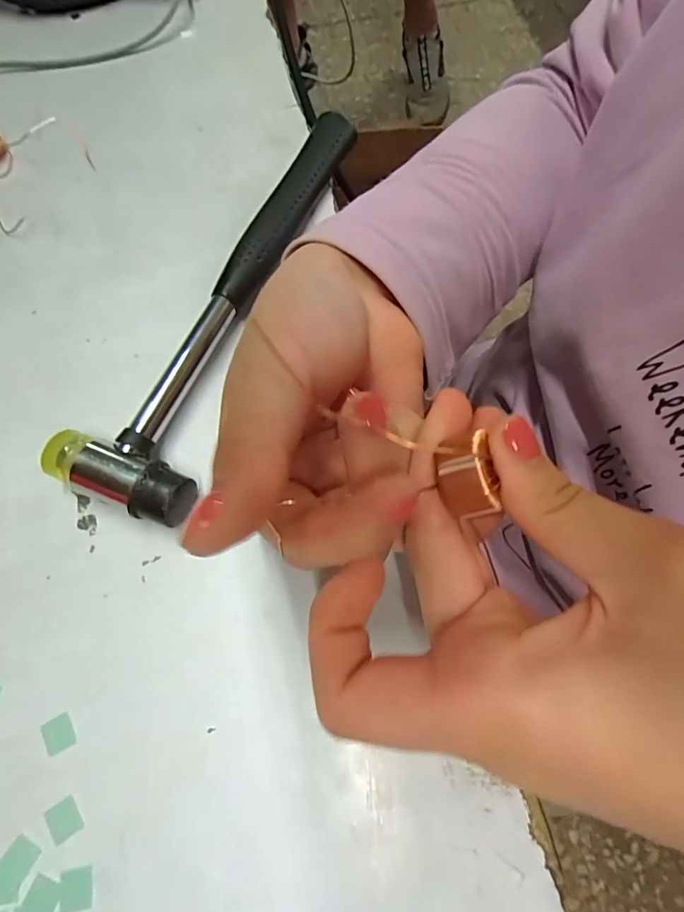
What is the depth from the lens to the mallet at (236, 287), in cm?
23.0
